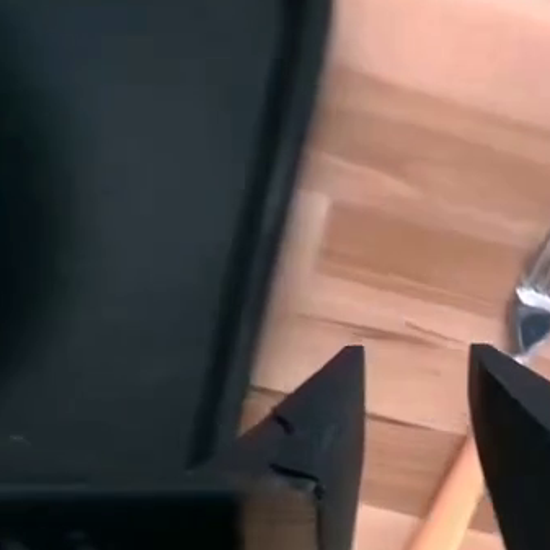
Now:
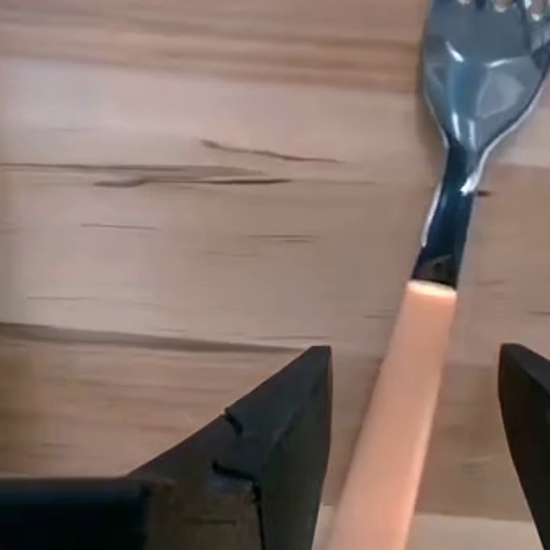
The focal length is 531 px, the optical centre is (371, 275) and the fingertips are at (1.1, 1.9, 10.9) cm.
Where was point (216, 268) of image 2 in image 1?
[397, 381]
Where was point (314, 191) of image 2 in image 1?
[451, 353]
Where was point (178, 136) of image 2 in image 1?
[396, 318]
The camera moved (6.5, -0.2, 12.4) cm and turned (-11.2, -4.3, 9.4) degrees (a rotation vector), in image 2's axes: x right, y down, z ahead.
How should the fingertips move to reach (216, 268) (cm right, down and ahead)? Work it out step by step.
Match in image 1: (397, 381)
Lens distortion: small
With the camera's turn undone = (397, 381) rotated by (11.2, 4.3, -9.4) degrees = (445, 268)
Disparity in x = 445 - 216 = 229 px
Pixels from centre = 445 - 371 = 74 px
Depth = (focal length × move right - pixels from centre × move ahead) / disparity = (531 × 6.5 - 74 × 12.4) / 229 = (3451.5 - 917.6) / 229 = 2533.9 / 229 = 11.1 cm
Right of the camera = (x - centre x) × depth / focal length = (216 - 371) × 11.1 / 531 = -3.2 cm
Down from the camera = (y - centre y) × depth / focal length = (268 - 275) × 11.1 / 531 = -0.1 cm
From the fingertips = (right, down, depth) - fingertips = (-3.2, -0.1, 11.1) - (1.1, 1.9, 10.9) = (-4.3, -2.0, 0.2) cm
Would closing now pinch that exact spot? no
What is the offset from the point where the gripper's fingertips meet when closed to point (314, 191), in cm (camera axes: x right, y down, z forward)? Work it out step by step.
Match in image 1: (451, 353)
Lens distortion: small
With the camera's turn undone = (451, 353) rotated by (11.2, 4.3, -9.4) degrees = (495, 232)
Disparity in x = 495 - 314 = 181 px
Pixels from centre = 495 - 371 = 124 px
Depth = (focal length × move right - pixels from centre × move ahead) / disparity = (531 × 6.5 - 124 × 12.4) / 181 = (3451.5 - 1537.6) / 181 = 1913.9 / 181 = 10.6 cm
Right of the camera = (x - centre x) × depth / focal length = (314 - 371) × 10.6 / 531 = -1.1 cm
Down from the camera = (y - centre y) × depth / focal length = (191 - 275) × 10.6 / 531 = -1.7 cm
From the fingertips = (right, down, depth) - fingertips = (-1.1, -1.7, 10.6) - (1.1, 1.9, 10.9) = (-2.2, -3.6, -0.3) cm
Would closing now pinch that exact spot? no
